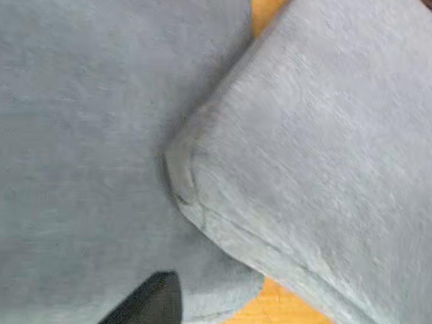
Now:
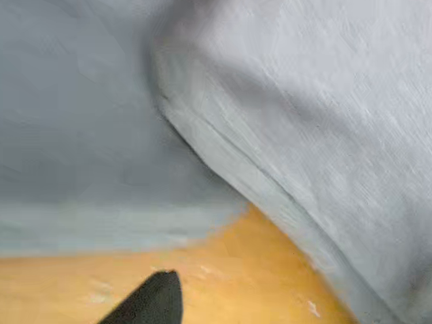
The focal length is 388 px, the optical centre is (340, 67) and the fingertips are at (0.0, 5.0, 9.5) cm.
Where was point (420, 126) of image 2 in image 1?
[431, 171]
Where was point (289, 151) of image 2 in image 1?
[296, 224]
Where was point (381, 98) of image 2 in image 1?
[386, 152]
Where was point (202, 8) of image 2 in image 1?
[201, 109]
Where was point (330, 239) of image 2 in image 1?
[349, 300]
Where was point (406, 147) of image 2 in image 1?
[419, 194]
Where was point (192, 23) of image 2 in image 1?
[192, 125]
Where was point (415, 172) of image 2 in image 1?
[430, 218]
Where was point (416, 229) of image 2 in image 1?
out of view
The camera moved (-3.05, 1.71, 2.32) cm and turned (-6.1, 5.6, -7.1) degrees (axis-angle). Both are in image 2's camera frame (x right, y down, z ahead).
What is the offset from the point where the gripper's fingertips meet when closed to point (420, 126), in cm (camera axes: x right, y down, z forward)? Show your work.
Match in image 1: (431, 171)
Lens distortion: small
With the camera's turn undone = (431, 171) rotated by (6.1, -5.6, 7.1) degrees = (380, 134)
Shift in x = 380 - 420 = -40 px
Pixels from centre = 380 - 340 = 40 px
Depth = (focal length * move right - pixels from centre * move ahead) / shift = (388 * (-3.05) - 40 * 2.32) / (-40) = (-1183.4 - 92.8) / (-40) = -1276.2 / (-40) = 31.9 cm
Right of the camera ≈ 6.6 cm
Down from the camera ≈ 4.6 cm
Offset = (right, down, depth) - fingertips = (6.6, 4.6, 31.9) - (0.0, 5.0, 9.5) = (6.6, -0.4, 22.4) cm
Would the fingertips close on that exact spot? no
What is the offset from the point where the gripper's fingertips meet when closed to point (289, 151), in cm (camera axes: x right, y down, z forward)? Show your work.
Match in image 1: (296, 224)
Lens distortion: small
With the camera's turn undone = (296, 224) rotated by (6.1, -5.6, 7.1) degrees = (243, 171)
Shift in x = 243 - 289 = -46 px
Pixels from centre = 243 - 340 = -97 px
Depth = (focal length * move right - pixels from centre * move ahead) / shift = (388 * (-3.05) - (-97) * 2.32) / (-46) = (-1183.4 - (-225.04)) / (-46) = -958.36 / (-46) = 20.8 cm
Right of the camera ≈ -2.7 cm
Down from the camera ≈ 4.2 cm
Offset = (right, down, depth) - fingertips = (-2.7, 4.2, 20.8) - (0.0, 5.0, 9.5) = (-2.7, -0.8, 11.3) cm
Would the fingertips close on that exact spot? no
